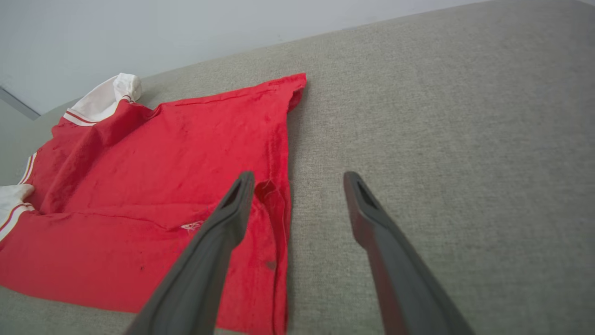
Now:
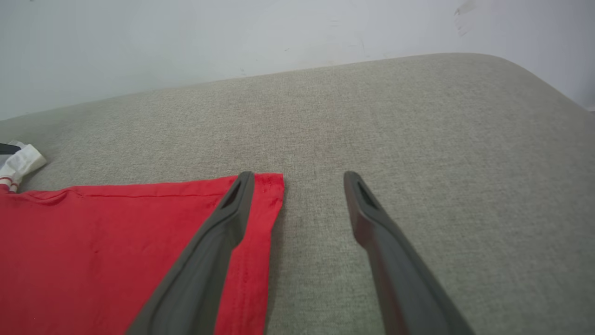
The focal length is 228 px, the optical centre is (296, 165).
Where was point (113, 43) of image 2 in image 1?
[158, 20]
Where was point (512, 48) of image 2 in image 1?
out of view
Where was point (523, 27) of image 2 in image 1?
out of view
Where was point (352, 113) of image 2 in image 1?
[396, 72]
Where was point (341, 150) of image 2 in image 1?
[384, 111]
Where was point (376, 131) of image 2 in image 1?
[421, 90]
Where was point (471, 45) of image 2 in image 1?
out of view
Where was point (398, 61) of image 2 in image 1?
[449, 11]
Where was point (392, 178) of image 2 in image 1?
[436, 137]
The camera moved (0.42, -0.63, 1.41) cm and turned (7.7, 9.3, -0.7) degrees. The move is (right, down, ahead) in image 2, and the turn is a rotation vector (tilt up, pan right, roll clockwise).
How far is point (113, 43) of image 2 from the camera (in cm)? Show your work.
In image 1: (158, 20)
Lens distortion: too large to triangulate
Depth by eye ≈ 48.3 cm
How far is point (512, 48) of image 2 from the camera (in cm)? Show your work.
In image 1: out of view, so can't triangulate
Depth by eye ≈ 48.2 cm
